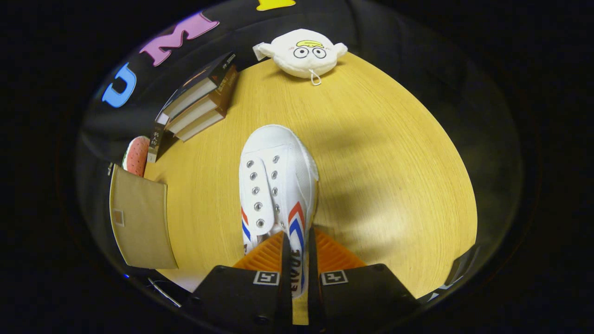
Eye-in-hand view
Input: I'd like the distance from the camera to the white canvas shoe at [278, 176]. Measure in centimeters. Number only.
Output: 14.3
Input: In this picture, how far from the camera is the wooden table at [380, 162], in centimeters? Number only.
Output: 16.6
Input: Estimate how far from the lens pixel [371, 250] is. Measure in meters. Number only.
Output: 0.133
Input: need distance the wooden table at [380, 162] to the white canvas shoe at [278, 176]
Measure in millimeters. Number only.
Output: 121
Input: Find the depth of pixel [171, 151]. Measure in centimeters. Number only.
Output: 36.5
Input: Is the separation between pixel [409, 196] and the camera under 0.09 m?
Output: no
